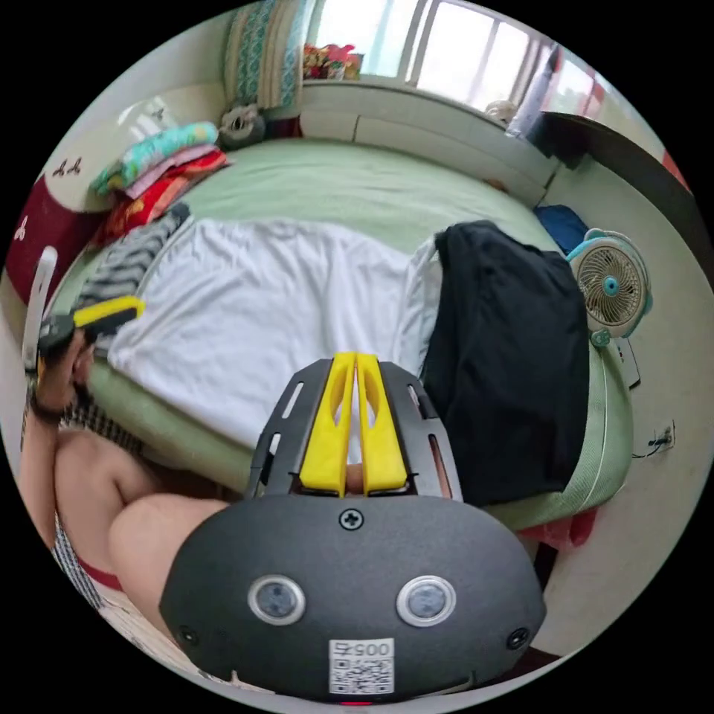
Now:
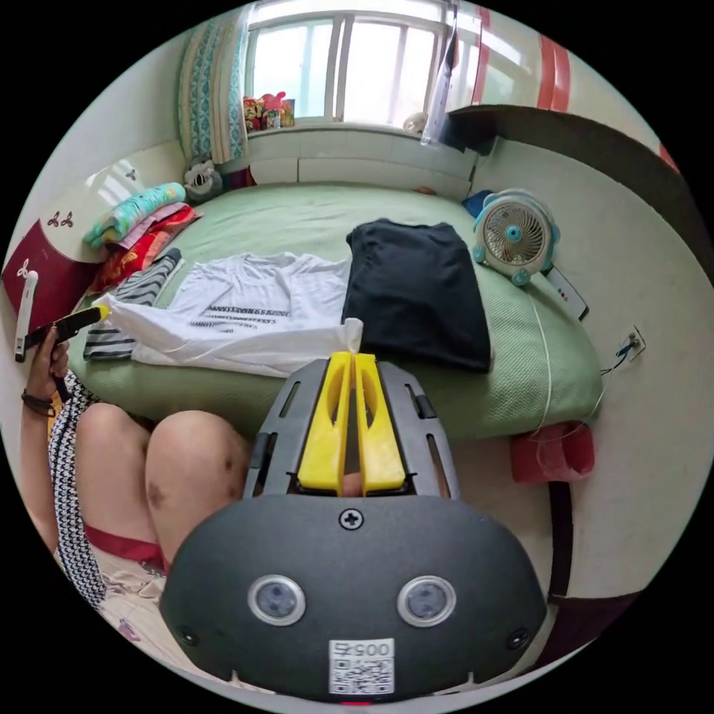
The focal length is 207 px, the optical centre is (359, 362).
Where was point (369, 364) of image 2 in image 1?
moved
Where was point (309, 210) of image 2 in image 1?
[367, 176]
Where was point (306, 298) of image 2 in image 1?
[357, 320]
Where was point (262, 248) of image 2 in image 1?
[300, 215]
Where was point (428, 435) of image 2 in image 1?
on the gripper
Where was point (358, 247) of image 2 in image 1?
[469, 270]
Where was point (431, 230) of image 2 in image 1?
[545, 262]
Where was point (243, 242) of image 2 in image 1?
[274, 204]
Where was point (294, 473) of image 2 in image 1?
on the gripper
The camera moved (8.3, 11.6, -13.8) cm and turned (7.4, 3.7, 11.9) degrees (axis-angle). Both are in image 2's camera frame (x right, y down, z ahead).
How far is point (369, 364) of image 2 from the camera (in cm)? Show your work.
Match in image 1: it moved, so can't triangulate
Depth by eye ≈ 10.9 cm
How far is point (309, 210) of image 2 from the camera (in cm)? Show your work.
Match in image 1: (367, 176)
Lens distortion: too large to triangulate
Depth by eye ≈ 73.3 cm
